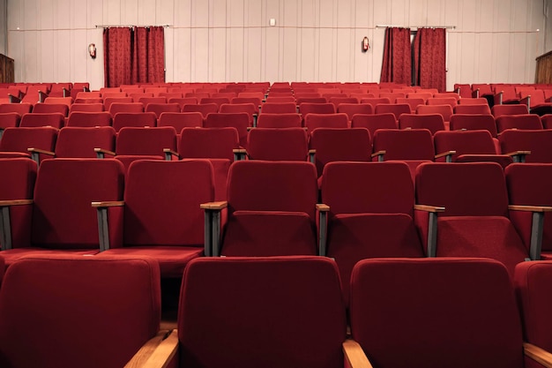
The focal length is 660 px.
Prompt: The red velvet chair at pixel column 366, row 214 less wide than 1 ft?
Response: no

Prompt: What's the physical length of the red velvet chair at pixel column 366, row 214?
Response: about 2.9 ft

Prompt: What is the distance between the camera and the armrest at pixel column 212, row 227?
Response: about 12.5 ft

